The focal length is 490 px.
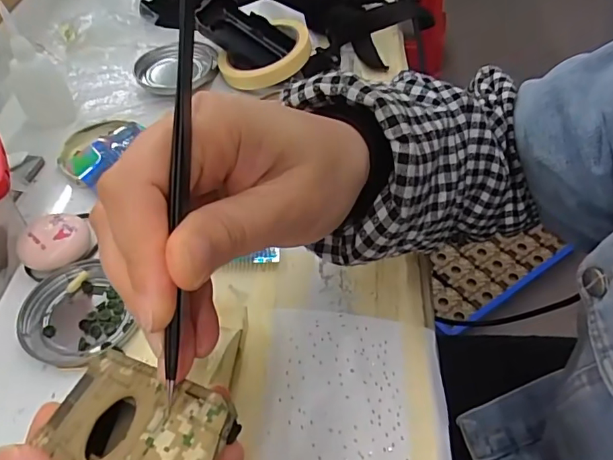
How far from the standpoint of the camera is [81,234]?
0.360 m

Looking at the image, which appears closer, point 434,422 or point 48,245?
point 434,422

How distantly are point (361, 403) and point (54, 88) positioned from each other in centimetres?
38.9

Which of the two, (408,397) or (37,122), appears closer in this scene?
(408,397)

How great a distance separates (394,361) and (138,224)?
21.6 cm

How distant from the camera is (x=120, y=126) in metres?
0.465

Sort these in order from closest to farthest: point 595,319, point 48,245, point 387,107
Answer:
point 387,107 < point 595,319 < point 48,245

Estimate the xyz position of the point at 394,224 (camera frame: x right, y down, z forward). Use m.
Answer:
(0.041, -0.002, 0.231)

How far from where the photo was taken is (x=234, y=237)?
0.155 meters

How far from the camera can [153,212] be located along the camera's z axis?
141 millimetres

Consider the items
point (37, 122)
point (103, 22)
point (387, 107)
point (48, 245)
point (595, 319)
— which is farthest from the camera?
point (103, 22)

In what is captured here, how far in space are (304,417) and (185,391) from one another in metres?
0.141

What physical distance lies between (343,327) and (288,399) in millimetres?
60

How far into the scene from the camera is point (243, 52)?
0.516 meters

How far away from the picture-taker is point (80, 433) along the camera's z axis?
18.5 cm

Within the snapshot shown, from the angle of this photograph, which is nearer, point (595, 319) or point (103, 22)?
point (595, 319)

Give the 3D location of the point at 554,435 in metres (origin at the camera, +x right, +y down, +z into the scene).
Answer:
(0.164, 0.136, 0.327)

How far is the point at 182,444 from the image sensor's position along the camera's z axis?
151 mm

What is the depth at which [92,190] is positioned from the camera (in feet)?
1.342

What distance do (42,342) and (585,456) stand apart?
33.8cm

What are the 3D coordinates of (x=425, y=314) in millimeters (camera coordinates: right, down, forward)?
(81, 57, 334)

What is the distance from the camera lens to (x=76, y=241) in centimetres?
35.6
